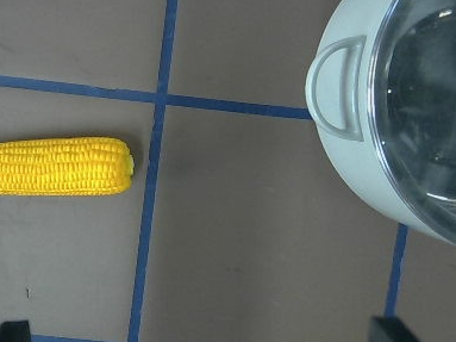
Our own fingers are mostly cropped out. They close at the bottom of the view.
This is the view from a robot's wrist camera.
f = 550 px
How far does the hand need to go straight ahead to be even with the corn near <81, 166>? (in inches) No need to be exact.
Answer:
12
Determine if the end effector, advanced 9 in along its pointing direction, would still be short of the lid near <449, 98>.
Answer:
yep
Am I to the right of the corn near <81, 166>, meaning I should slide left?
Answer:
yep
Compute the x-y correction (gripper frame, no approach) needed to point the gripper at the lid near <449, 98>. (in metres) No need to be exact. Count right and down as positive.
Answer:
+0.24, -0.05
